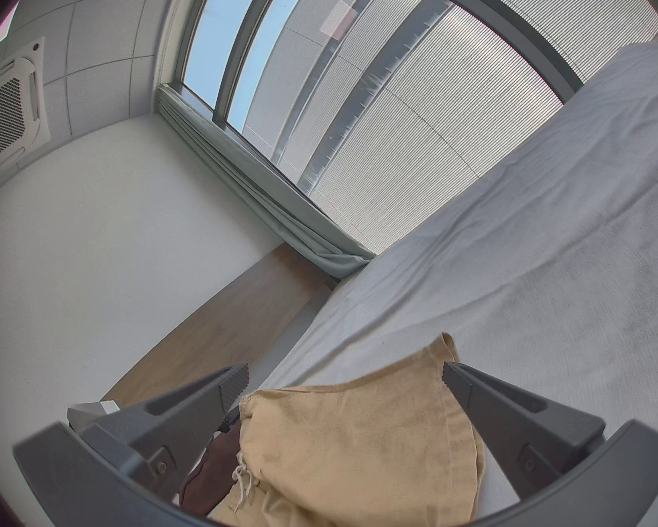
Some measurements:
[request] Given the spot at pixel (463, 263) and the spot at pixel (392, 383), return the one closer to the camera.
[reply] The spot at pixel (392, 383).
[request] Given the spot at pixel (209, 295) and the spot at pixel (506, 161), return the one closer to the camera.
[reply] The spot at pixel (506, 161).
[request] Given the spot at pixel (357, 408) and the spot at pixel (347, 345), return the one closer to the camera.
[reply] The spot at pixel (357, 408).
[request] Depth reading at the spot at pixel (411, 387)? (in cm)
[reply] It's roughly 22.3 centimeters from the lens.
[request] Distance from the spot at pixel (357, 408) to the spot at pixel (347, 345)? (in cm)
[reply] Somewhere around 22.6 centimeters.
